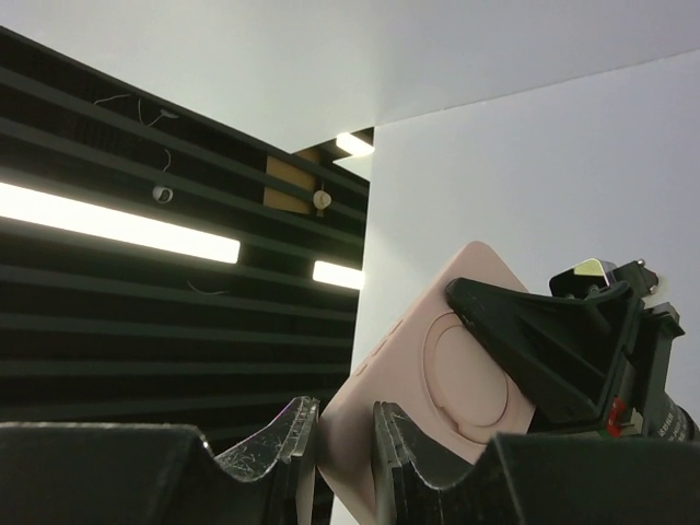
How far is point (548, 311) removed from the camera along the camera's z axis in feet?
0.62

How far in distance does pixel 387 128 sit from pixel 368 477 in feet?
2.12

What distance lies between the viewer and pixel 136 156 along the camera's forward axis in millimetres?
1432

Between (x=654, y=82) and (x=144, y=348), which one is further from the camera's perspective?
(x=144, y=348)

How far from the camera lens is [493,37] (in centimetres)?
45.1

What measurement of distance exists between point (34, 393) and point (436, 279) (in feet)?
5.11

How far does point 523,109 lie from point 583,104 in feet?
0.23

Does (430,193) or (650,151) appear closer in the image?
(650,151)

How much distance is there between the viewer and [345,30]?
0.47 metres

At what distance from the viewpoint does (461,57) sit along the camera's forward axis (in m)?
0.49

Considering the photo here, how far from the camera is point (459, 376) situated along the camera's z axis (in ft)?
0.55

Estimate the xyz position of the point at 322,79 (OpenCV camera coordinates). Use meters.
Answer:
(-0.033, -0.238, 0.561)

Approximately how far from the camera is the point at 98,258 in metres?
1.42

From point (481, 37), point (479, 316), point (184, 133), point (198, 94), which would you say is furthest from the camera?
point (184, 133)

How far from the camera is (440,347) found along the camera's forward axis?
171mm

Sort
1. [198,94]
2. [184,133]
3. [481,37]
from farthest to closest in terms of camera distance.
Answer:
[184,133]
[198,94]
[481,37]

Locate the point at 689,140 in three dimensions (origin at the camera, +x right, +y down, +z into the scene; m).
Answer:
(0.348, -0.123, 0.433)

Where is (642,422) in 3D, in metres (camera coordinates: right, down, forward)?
(0.129, 0.071, 0.186)

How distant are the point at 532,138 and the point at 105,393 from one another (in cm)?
151.8

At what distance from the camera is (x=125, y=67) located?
56.9cm

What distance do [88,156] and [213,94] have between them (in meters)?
0.93

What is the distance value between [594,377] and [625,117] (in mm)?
423

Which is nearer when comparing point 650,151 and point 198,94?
point 650,151
